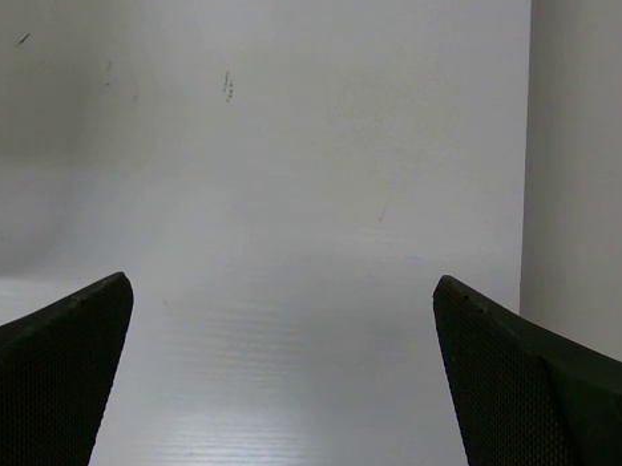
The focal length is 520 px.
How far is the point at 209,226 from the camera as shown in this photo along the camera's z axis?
32.2 centimetres

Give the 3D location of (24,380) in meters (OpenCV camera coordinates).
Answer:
(-0.051, 0.026, 0.093)

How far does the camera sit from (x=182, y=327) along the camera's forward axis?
12.39 inches

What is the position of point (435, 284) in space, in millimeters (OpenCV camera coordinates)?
(88, 37, 373)

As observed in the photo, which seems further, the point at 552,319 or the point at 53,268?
the point at 552,319

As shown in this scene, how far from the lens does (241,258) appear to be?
1.075 feet

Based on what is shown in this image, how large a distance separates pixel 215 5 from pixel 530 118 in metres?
0.253

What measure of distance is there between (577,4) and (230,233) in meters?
0.316

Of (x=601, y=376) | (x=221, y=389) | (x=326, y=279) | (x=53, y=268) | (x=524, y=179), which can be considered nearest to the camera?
(x=601, y=376)

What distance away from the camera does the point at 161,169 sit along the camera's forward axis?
0.313m

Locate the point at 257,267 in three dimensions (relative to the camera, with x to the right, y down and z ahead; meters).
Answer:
(-0.034, 0.022, 0.331)

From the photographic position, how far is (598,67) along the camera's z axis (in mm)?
378

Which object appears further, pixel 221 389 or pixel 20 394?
pixel 221 389

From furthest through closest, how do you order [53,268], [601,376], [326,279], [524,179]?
[524,179] → [326,279] → [53,268] → [601,376]

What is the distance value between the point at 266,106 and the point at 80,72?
113 mm

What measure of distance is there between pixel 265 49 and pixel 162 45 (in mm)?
65

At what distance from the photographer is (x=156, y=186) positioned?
0.312 m

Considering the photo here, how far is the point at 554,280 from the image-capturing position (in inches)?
15.81

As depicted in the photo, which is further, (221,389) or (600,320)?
(600,320)

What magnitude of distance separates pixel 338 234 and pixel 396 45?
142mm

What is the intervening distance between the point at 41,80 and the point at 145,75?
0.190 feet

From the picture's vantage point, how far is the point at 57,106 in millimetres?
294

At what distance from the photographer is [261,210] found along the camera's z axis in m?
0.333
